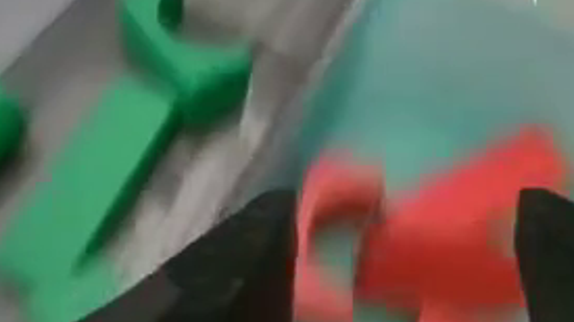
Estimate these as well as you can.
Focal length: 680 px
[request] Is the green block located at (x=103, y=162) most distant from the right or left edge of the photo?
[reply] right
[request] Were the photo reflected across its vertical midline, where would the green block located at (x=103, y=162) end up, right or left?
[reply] right
